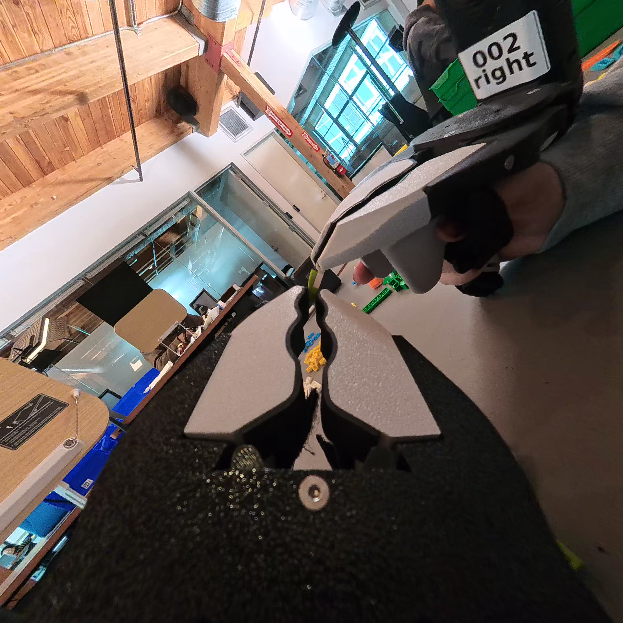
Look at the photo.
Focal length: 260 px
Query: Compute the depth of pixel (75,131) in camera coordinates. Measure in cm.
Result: Around 301.7 centimeters.
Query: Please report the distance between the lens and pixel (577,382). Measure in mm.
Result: Around 118 millimeters.
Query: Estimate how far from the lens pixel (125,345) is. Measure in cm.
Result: Around 330.5 centimeters.
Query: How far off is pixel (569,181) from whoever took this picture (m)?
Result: Around 0.148 meters.
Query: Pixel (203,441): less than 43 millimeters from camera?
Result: Nope.
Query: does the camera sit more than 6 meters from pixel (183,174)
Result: Nope.
